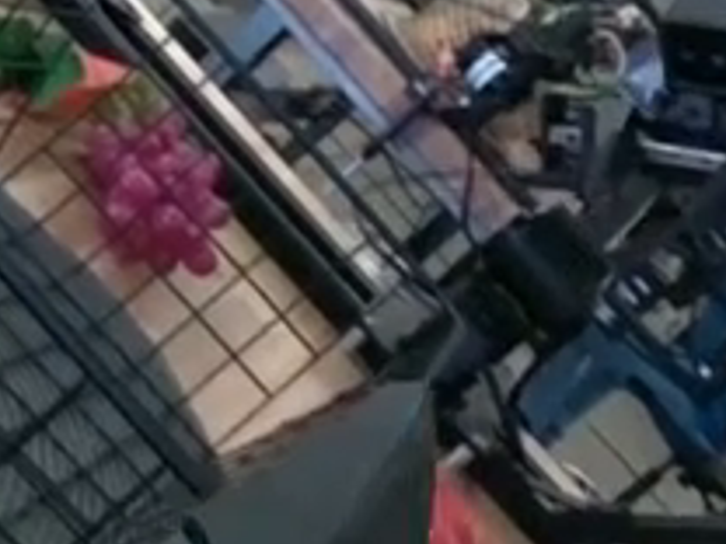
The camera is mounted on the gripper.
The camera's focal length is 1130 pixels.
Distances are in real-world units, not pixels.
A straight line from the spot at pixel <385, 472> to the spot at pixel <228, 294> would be 57.9 cm long.
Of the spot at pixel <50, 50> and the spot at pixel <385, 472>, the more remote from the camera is the spot at pixel <50, 50>.
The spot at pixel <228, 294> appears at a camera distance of 66.2 cm.
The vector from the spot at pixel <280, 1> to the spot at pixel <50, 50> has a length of 133.3 cm.
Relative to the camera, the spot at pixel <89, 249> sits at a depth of 56.9 cm.
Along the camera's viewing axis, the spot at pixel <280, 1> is 189.2 cm out.
